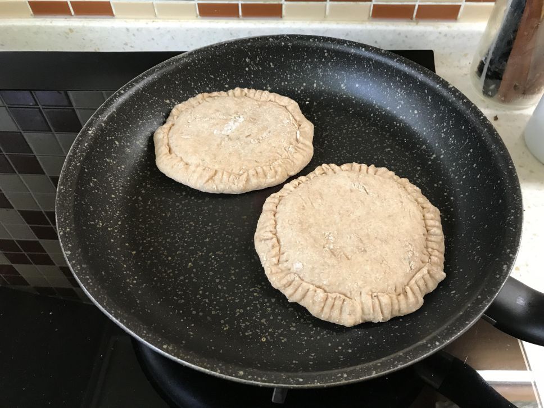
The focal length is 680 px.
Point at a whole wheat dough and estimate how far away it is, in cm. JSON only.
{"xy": [352, 244], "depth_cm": 46.8}
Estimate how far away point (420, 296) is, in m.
0.448
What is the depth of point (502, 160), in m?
0.480
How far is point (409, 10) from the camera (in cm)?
58.6
